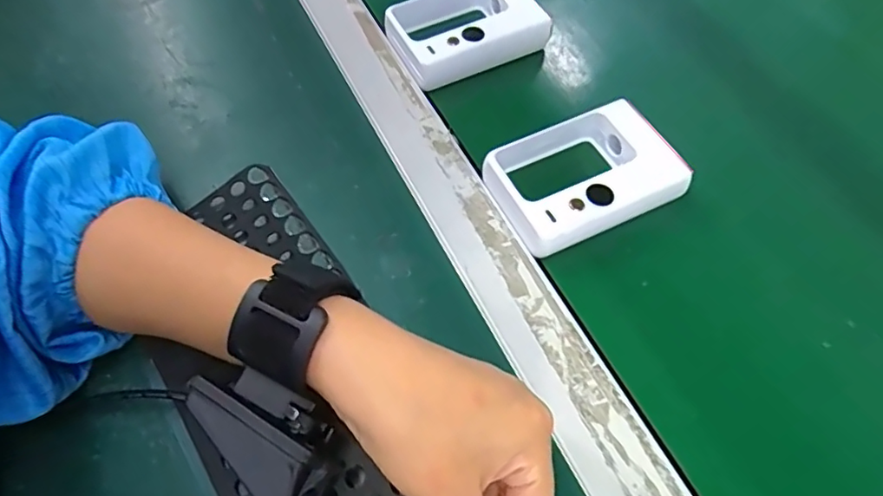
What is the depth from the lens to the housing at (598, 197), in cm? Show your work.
Edges: (503, 213), (666, 140)
Physical span across the line of sight ~ 10.0 cm
Span in the image = sqrt((666 - 503)**2 + (213 - 140)**2) = 179 px
Focal length ~ 560 px
Distance from the camera = focal length * physical span / span in the image = 560 * 10.0 / 179 = 31.3 cm
